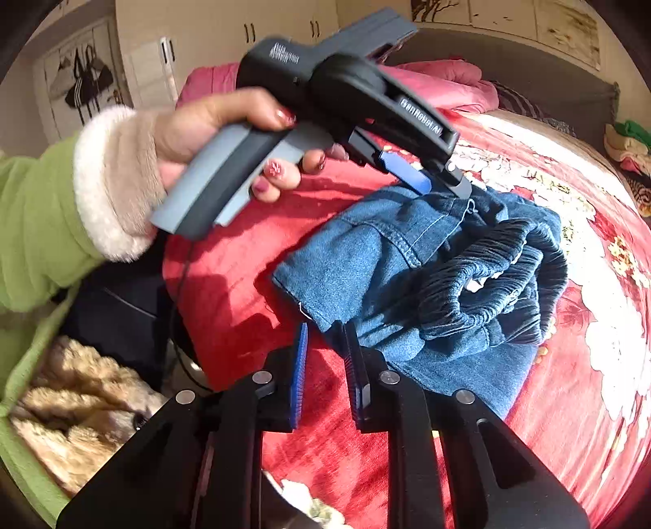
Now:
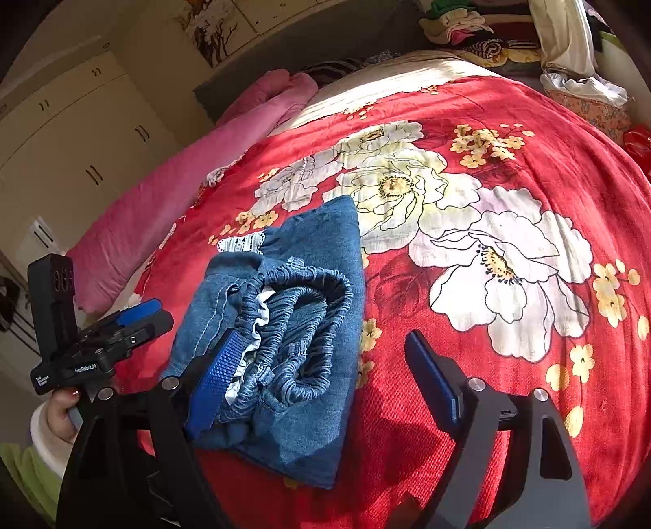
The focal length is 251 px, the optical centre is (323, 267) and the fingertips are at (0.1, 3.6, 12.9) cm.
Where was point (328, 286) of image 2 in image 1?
[549, 265]
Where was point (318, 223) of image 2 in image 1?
[540, 217]
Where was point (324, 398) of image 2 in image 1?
[515, 355]
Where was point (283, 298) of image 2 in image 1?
[531, 251]
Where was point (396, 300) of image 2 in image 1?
[568, 316]
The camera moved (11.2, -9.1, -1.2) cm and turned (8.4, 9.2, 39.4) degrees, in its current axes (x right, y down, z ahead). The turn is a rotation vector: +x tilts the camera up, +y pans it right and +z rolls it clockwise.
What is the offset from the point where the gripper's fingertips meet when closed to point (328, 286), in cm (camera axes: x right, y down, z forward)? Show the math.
In image 1: (549, 265)
Lens distortion: too large to triangulate
Depth ≈ 16.4 cm
Right of the camera = (x - centre x) · depth / focal length = (328 - 323) · 16.4 / 251 = 0.3 cm
Down from the camera = (y - centre y) · depth / focal length = (286 - 267) · 16.4 / 251 = 1.2 cm
Offset = (right, down, depth) - fingertips = (0.3, 1.2, 16.4) - (0.1, 3.6, 12.9) = (0.2, -2.4, 3.5) cm
Between the fingers? no
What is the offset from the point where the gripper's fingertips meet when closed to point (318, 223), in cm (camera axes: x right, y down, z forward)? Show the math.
In image 1: (540, 217)
Lens distortion: too large to triangulate
Depth ≈ 21.1 cm
Right of the camera = (x - centre x) · depth / focal length = (318 - 323) · 21.1 / 251 = -0.4 cm
Down from the camera = (y - centre y) · depth / focal length = (223 - 267) · 21.1 / 251 = -3.7 cm
Offset = (right, down, depth) - fingertips = (-0.4, -3.7, 21.1) - (0.1, 3.6, 12.9) = (-0.5, -7.3, 8.2) cm
Between the fingers? no
